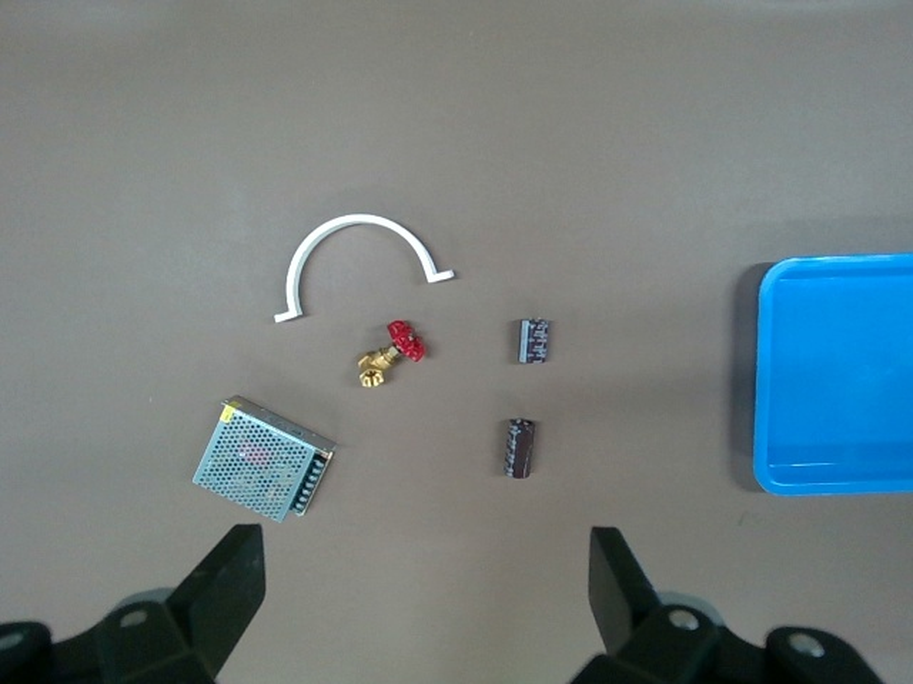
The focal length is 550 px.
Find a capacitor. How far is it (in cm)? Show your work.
Pixel: (519, 446)
Edge pixels: (517, 478), (522, 418)
Apparent span = sqrt((522 - 517)**2 + (478 - 418)**2) = 60 px
True span ~ 6.8 cm
Distance = focal length * true span / apparent span = 550 * 6.8 / 60 = 62.3 cm
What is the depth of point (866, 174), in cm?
60.0
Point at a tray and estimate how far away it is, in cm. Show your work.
Pixel: (842, 374)
Edge pixels: (832, 257), (832, 493)
Apparent span = 493 - 257 = 236 px
True span ~ 26.2 cm
Distance = focal length * true span / apparent span = 550 * 26.2 / 236 = 61.1 cm
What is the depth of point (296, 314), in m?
0.61
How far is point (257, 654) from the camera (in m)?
0.68
